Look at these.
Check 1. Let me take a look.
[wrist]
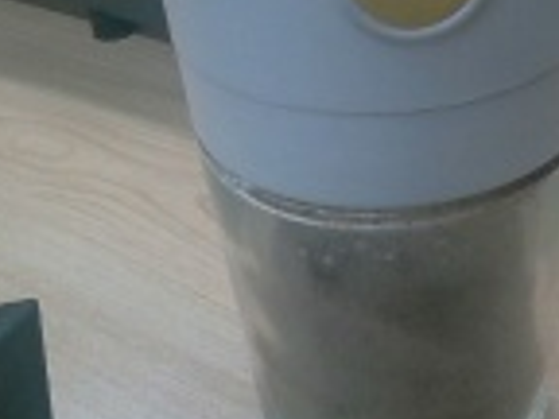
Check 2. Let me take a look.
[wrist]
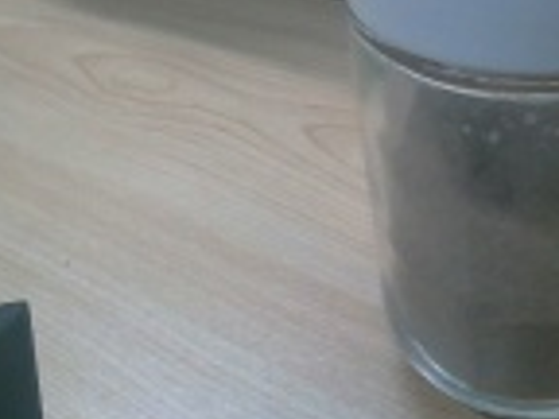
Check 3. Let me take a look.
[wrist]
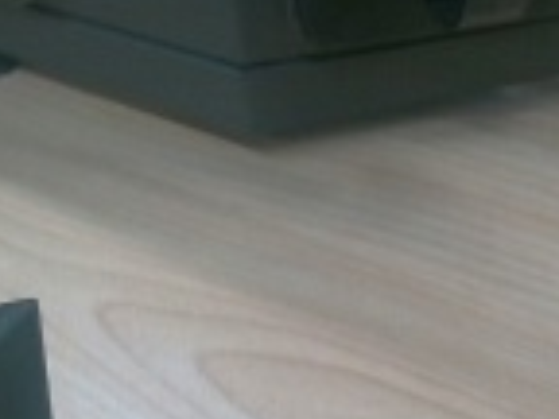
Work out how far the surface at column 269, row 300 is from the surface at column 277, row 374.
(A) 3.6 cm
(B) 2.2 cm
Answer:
B
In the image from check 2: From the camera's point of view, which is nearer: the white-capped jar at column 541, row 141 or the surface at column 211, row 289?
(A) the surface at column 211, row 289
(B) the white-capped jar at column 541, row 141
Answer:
B
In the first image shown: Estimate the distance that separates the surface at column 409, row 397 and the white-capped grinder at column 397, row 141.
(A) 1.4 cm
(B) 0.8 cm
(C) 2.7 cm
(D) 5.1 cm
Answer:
D
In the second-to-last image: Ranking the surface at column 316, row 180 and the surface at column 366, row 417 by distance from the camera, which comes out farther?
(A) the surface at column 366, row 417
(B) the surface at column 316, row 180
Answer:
B
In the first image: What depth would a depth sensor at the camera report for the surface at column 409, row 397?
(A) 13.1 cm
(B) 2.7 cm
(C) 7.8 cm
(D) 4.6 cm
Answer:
A
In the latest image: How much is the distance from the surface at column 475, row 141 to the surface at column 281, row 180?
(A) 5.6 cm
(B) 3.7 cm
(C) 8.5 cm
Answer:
A
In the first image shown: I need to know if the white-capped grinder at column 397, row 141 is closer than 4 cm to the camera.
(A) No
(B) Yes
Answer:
A
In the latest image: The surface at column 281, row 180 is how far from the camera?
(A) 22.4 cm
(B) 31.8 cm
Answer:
A
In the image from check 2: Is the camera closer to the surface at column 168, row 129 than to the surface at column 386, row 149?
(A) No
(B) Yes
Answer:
A
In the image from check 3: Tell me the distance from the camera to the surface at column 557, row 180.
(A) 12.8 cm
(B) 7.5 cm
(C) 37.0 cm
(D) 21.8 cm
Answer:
D
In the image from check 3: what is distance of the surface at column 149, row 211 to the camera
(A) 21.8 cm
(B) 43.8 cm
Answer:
A
